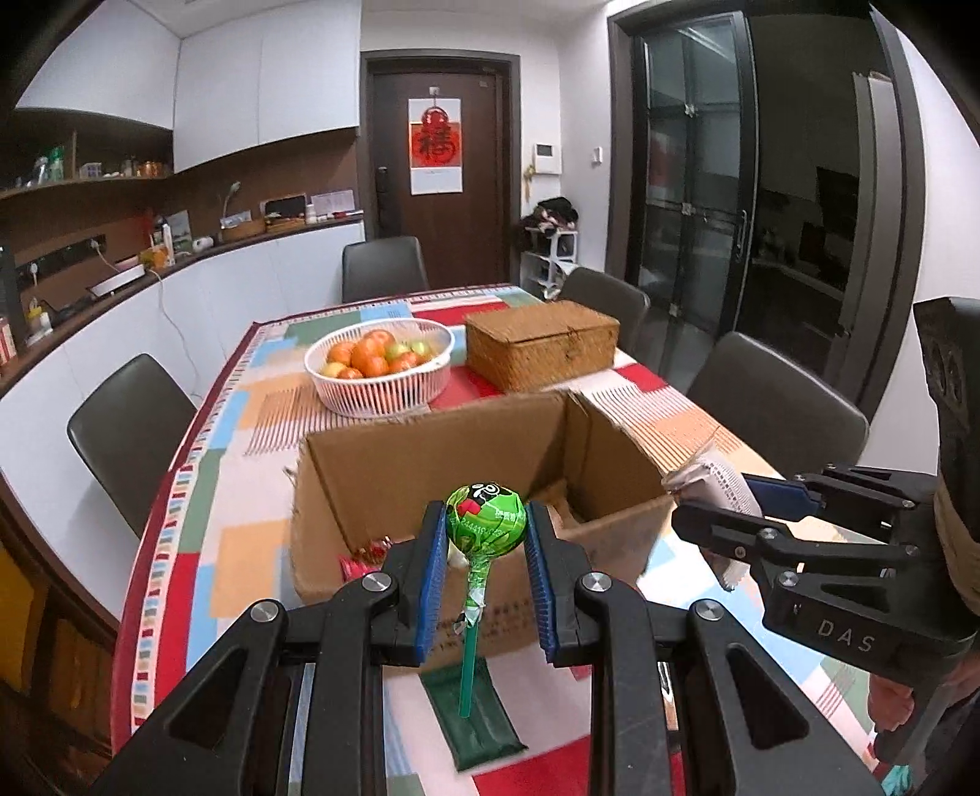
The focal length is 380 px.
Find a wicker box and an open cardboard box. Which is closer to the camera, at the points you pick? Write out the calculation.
Wicker box: pixel (542, 334), depth ~ 57.0 cm
Open cardboard box: pixel (429, 454), depth ~ 30.4 cm
Comparison: 30.4 < 57.0
Answer: open cardboard box
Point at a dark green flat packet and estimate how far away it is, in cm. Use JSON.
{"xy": [478, 717], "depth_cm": 20.7}
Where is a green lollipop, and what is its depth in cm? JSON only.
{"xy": [486, 519], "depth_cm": 10.4}
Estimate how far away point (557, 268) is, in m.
2.033
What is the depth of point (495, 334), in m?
0.564
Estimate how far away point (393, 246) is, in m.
1.547
